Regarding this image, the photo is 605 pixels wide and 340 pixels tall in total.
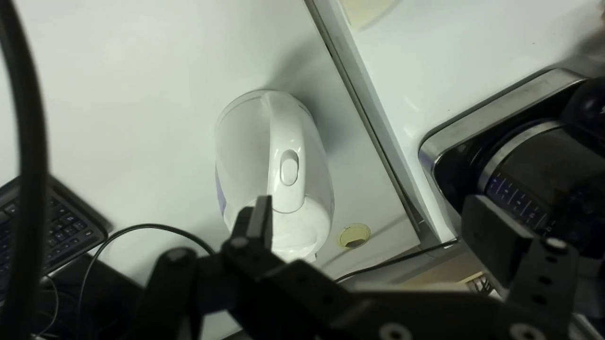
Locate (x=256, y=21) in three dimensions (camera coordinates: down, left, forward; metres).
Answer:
(-0.201, 0.062, 0.465)

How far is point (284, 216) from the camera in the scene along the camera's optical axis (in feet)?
1.099

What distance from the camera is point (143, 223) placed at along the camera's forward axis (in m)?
0.612

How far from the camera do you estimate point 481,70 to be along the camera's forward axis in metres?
0.383

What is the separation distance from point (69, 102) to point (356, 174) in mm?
454

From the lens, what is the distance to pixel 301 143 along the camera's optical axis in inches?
13.38

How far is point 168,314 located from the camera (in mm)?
85

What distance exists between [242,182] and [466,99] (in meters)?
0.270

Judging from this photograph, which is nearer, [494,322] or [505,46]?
[494,322]

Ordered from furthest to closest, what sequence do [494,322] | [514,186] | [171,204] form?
[171,204], [514,186], [494,322]

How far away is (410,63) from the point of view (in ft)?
1.206

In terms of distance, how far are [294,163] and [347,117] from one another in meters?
0.254

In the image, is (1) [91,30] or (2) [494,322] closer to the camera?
(2) [494,322]

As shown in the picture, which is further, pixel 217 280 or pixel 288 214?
pixel 288 214

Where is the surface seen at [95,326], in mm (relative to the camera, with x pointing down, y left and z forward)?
(304, 407, 681)

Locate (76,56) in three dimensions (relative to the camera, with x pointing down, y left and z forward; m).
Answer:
(-0.150, 0.297, 0.455)

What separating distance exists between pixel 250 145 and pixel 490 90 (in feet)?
0.928

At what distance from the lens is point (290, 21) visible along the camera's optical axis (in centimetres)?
47.1

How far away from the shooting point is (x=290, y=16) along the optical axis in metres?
0.468

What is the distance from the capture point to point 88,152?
1.731 feet

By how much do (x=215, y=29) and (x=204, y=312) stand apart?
0.430 metres

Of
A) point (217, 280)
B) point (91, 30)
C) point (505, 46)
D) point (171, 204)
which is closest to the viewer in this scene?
point (217, 280)

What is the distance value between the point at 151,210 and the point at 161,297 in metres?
0.559
